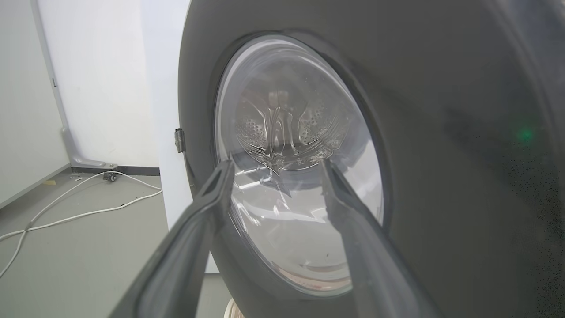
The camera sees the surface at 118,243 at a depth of 723 mm.
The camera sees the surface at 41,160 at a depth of 875 mm.
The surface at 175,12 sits 358 mm from the camera.
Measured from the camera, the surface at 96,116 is 977 mm away.
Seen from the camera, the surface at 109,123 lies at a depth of 996 mm.
